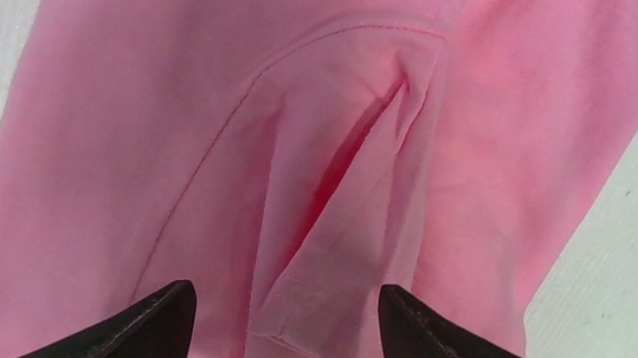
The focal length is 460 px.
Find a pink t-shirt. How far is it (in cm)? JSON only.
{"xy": [320, 162], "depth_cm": 14.7}
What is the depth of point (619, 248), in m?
0.22
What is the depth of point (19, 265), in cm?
15.3
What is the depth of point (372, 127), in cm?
14.5
